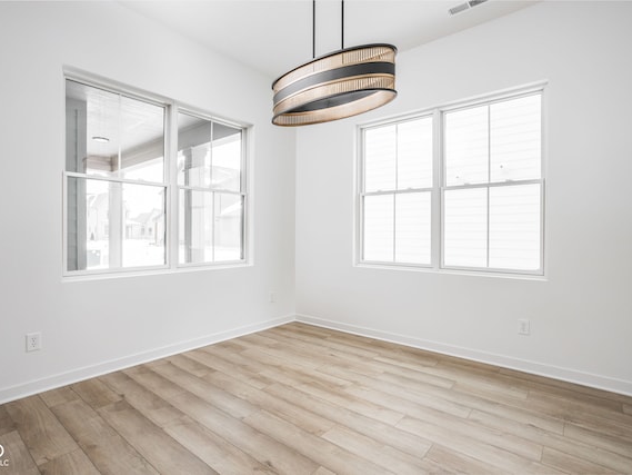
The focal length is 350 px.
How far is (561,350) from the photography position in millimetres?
2863

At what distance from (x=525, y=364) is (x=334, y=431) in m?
1.94

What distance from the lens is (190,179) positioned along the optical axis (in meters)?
3.67

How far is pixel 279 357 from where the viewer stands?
332 cm

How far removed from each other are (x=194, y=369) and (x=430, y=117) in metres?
3.38

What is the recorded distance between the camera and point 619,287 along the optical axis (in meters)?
2.63

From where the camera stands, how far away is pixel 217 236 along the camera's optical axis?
393cm

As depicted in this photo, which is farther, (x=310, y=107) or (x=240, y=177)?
(x=240, y=177)

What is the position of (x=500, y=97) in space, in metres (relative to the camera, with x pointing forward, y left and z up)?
(3.24, -1.72, 1.30)

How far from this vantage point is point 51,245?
2.62 metres

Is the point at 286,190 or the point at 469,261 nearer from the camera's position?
the point at 469,261

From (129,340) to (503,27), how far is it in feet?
14.3

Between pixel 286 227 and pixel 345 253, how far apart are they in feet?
3.01

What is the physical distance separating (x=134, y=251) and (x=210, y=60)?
7.07 ft

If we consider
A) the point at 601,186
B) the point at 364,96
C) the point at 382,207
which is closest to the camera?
the point at 364,96

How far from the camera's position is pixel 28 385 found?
2.49 meters

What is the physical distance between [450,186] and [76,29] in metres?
3.55

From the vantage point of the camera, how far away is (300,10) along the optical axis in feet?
10.1

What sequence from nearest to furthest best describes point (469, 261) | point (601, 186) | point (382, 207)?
1. point (601, 186)
2. point (469, 261)
3. point (382, 207)

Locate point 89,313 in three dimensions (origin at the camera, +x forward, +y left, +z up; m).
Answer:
(2.81, 1.85, -0.62)

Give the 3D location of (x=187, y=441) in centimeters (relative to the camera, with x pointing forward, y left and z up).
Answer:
(198, 74, -117)

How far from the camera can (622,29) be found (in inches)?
103
